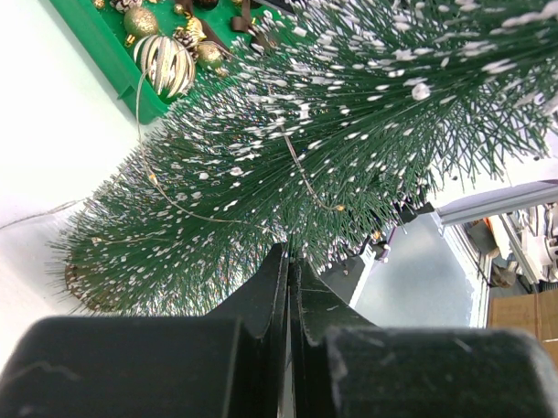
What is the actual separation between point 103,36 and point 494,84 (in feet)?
1.192

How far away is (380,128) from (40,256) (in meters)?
0.320

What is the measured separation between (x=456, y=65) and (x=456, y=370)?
8.9cm

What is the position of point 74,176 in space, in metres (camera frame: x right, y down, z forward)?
(-0.199, -0.031, 0.348)

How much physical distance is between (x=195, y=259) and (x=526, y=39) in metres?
0.161

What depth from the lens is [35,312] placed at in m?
0.299

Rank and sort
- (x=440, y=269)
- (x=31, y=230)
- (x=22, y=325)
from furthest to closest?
1. (x=440, y=269)
2. (x=31, y=230)
3. (x=22, y=325)

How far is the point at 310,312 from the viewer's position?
0.080m

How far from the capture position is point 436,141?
0.359 feet

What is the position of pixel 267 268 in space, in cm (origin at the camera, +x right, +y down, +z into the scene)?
(-0.4, 1.9, 11.4)

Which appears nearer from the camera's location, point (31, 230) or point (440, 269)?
point (31, 230)

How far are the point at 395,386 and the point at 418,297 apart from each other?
2.593 feet

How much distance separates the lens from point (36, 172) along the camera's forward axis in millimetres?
327

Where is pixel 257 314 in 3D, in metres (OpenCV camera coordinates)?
(-0.005, 0.023, 0.079)

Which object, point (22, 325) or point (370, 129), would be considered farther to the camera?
point (22, 325)

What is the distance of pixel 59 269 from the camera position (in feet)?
1.046

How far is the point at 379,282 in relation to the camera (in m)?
0.658

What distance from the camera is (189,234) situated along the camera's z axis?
0.183m

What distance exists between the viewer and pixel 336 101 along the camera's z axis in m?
0.116

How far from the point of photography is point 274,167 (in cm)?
14.0

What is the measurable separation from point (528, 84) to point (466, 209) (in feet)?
2.932

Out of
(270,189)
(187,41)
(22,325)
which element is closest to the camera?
(270,189)

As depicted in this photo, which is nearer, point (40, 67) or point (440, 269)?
point (40, 67)
